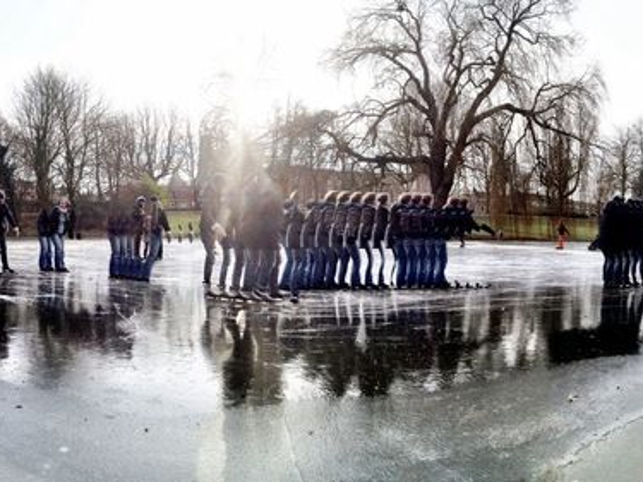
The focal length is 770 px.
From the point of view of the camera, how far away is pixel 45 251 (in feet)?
66.8

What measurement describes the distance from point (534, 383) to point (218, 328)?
15.2 feet

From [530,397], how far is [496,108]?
82.4ft

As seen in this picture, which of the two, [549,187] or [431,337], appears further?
[549,187]

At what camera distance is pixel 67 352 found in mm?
8656

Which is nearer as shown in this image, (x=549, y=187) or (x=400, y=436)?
(x=400, y=436)

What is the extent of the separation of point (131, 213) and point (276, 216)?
18.1ft

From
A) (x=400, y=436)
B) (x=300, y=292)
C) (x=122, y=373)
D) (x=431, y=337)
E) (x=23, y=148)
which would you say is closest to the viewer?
(x=400, y=436)

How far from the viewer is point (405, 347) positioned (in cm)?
915

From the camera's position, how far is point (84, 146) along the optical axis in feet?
200

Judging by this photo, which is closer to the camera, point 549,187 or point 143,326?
point 143,326

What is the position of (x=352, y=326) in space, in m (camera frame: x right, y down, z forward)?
(0.44, 1.20, 10.74)

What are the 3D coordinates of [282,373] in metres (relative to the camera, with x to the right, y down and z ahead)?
(-0.39, 1.31, 7.64)

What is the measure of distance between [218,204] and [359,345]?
7.29 m

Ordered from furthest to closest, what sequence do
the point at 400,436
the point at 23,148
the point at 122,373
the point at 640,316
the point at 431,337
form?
the point at 23,148
the point at 640,316
the point at 431,337
the point at 122,373
the point at 400,436

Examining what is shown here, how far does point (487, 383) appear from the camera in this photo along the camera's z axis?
732cm

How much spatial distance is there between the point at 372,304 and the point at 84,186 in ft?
191

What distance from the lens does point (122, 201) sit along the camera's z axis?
18.5 metres

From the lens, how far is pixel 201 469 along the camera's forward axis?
486 centimetres

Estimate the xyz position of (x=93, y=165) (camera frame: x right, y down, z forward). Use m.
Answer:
(-18.52, -6.15, 64.01)

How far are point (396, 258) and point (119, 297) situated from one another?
234 inches

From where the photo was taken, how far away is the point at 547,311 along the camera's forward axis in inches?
508

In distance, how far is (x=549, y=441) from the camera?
555 centimetres
